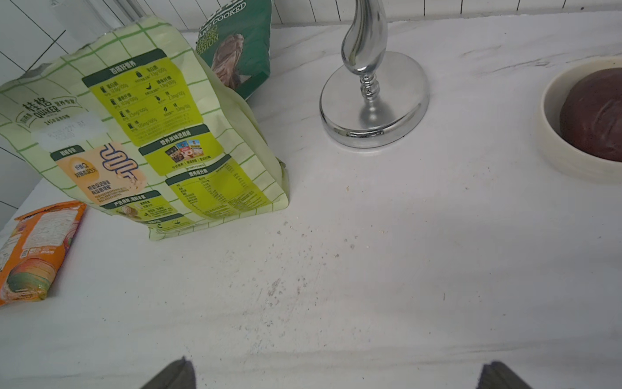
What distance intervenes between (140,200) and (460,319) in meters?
0.36

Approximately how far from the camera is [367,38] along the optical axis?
321 millimetres

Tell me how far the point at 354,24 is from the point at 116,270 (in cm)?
42.5

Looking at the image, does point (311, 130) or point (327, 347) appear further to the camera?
point (311, 130)

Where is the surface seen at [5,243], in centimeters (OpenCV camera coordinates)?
(-46.8, 7.2, 50.1)

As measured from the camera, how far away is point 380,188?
347 millimetres

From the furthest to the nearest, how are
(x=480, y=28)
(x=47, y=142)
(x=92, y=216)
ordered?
(x=92, y=216), (x=480, y=28), (x=47, y=142)

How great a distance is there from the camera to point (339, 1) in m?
0.53

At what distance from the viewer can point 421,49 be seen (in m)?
0.44

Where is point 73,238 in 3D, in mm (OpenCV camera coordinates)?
(-365, 65, 495)

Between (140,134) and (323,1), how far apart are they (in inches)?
16.03

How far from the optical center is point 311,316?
0.986ft

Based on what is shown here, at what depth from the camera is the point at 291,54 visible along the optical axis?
54.7cm

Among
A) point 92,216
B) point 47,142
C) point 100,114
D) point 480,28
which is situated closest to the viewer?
point 100,114

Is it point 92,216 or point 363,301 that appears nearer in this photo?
point 363,301

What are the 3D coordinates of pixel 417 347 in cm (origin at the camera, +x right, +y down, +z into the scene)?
(9.6, 12.8, 25.3)

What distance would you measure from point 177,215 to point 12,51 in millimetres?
504

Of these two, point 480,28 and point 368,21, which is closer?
point 368,21

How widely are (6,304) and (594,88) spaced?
759 mm

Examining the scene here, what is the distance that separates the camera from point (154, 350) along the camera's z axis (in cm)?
34.5

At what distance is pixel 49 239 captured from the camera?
1.555 feet

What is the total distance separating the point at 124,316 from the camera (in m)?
0.38

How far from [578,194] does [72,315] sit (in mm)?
609
